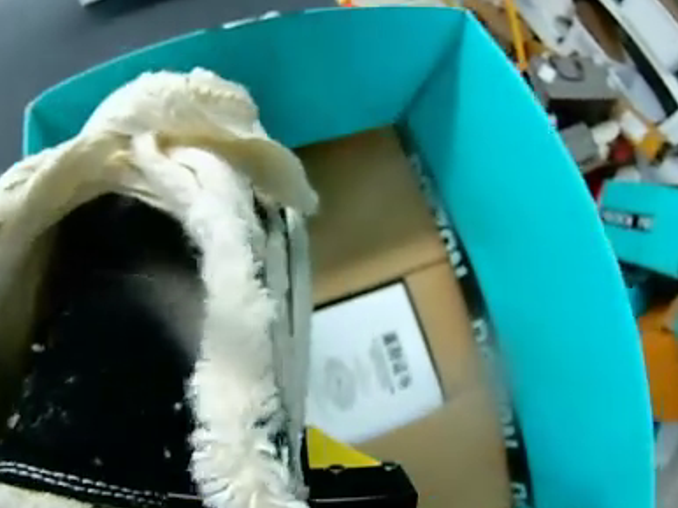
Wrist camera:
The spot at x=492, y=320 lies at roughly 0.279 m from the camera.
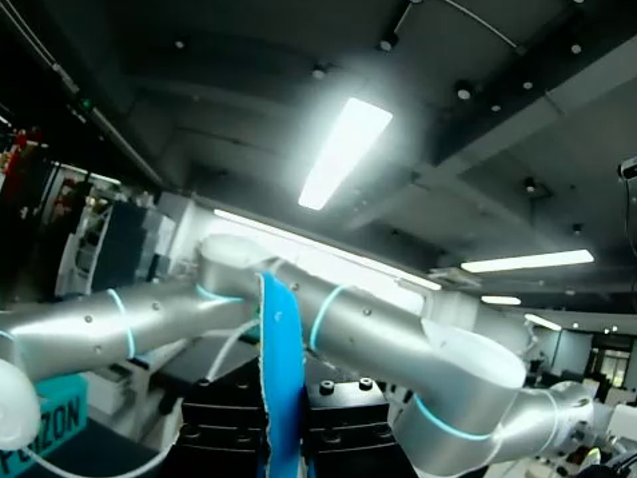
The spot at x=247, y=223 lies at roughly 4.959 m from the camera.
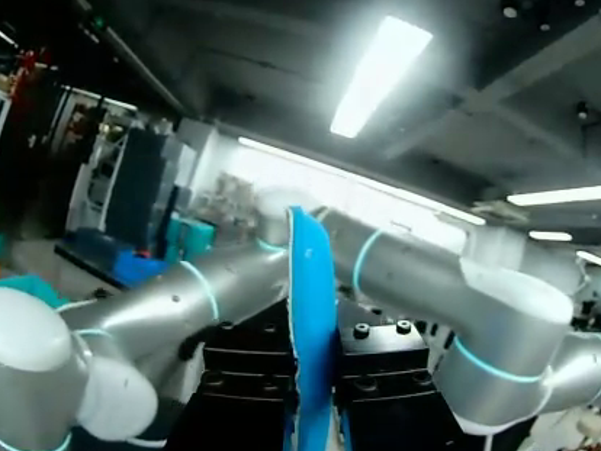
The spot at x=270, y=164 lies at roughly 4.958 m from the camera.
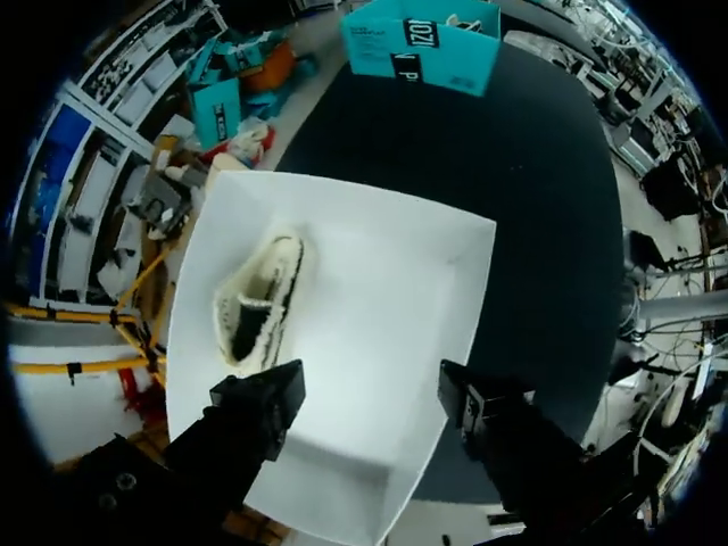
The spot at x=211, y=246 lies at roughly 0.246 m from the camera.
